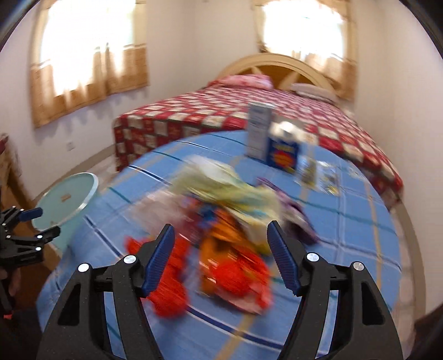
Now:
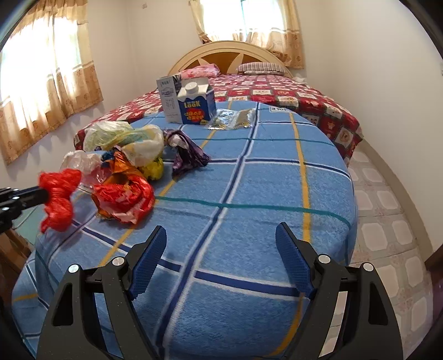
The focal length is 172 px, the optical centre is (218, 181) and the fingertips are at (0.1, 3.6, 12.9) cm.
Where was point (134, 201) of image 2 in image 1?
[258, 290]
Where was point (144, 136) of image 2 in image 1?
[265, 204]
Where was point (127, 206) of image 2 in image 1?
[248, 293]
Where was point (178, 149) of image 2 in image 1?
[291, 224]
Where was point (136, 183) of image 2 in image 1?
[253, 262]
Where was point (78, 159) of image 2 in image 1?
[164, 206]
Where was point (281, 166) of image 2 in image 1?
[368, 261]
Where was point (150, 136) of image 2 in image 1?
[271, 205]
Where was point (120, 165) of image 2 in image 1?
[230, 233]
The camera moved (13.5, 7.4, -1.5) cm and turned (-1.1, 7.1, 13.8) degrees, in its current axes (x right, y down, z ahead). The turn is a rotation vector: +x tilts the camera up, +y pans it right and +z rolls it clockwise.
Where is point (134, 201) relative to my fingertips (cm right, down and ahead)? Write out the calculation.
In image 1: (258, 290)
Lens distortion: too large to triangulate
Depth by eye ≈ 16.5 cm
Right of the camera ≈ -8.9 cm
Down from the camera ≈ 2.1 cm
Offset = (right, down, depth) - fingertips = (-8.9, 2.1, 16.5) - (0.1, 3.6, 12.9) = (-9.0, -1.5, 3.6) cm
Is that point where the fingertips would close? no
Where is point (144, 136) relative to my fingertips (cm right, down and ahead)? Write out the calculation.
In image 1: (265, 204)
Lens distortion: too large to triangulate
Depth by eye ≈ 21.6 cm
Right of the camera ≈ -10.3 cm
Down from the camera ≈ -6.2 cm
Offset = (right, down, depth) - fingertips = (-10.3, -6.2, 21.6) - (0.1, 3.6, 12.9) = (-10.4, -9.8, 8.7) cm
Is that point where the fingertips would close? no
